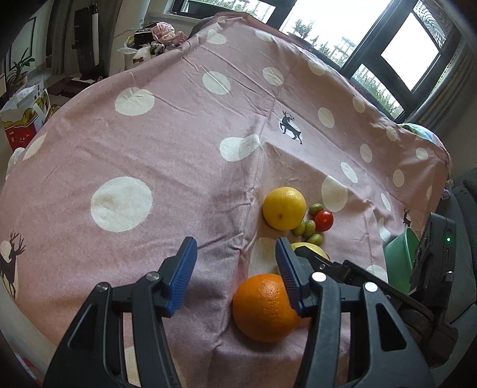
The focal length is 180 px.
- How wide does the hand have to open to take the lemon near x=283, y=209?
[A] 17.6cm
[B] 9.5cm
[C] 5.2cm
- C
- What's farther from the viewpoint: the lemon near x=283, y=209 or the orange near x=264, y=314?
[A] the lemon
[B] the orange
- A
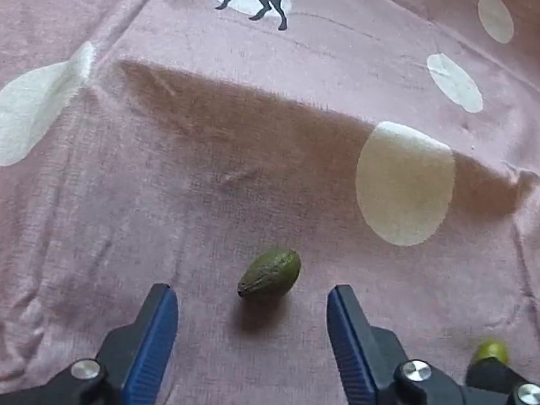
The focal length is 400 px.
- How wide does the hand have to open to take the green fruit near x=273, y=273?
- 2.1cm
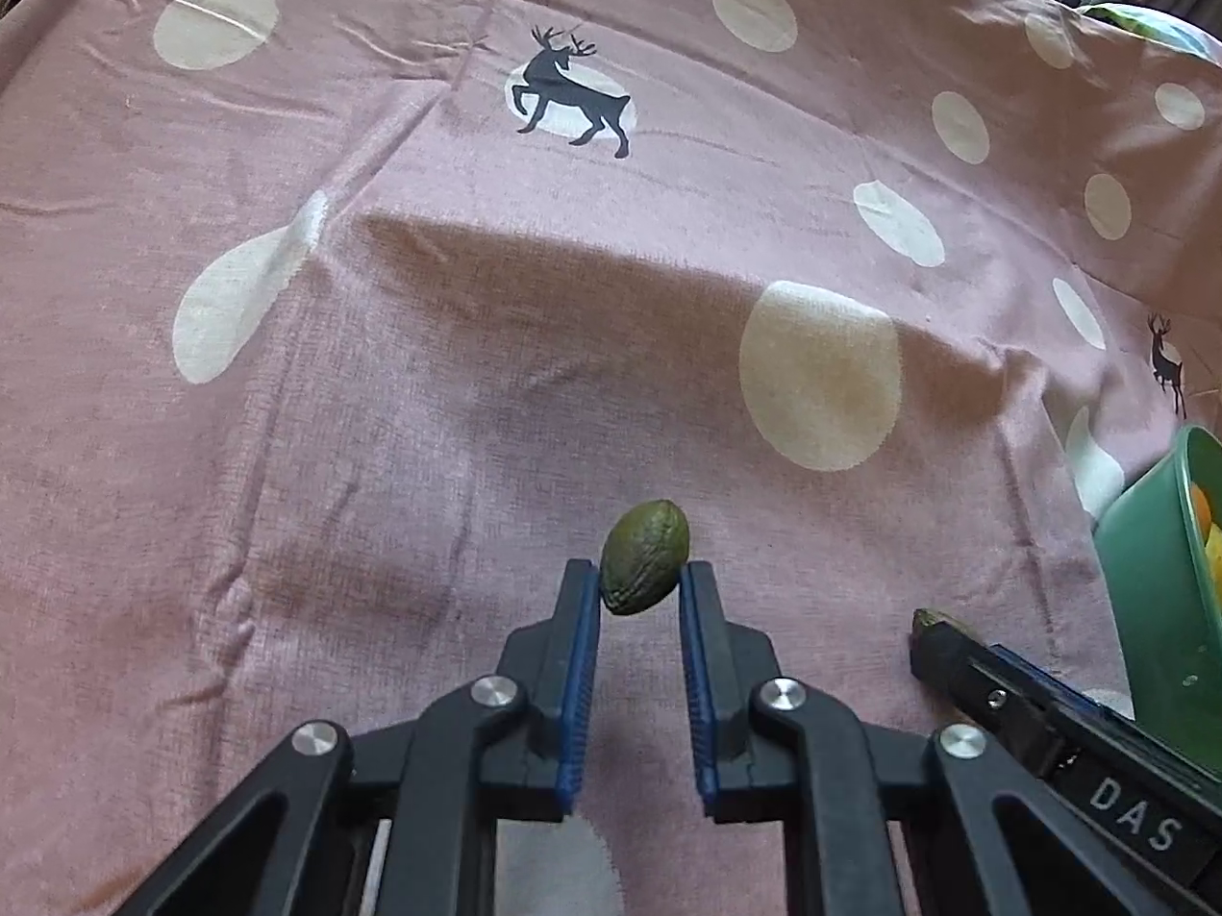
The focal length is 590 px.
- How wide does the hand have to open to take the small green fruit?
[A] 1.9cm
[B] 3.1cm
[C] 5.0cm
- A
